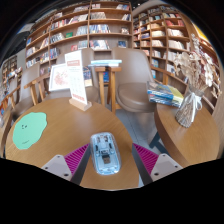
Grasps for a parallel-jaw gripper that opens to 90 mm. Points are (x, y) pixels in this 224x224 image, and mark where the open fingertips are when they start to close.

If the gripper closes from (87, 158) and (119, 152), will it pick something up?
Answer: Yes

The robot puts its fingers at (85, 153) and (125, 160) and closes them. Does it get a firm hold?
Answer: Yes

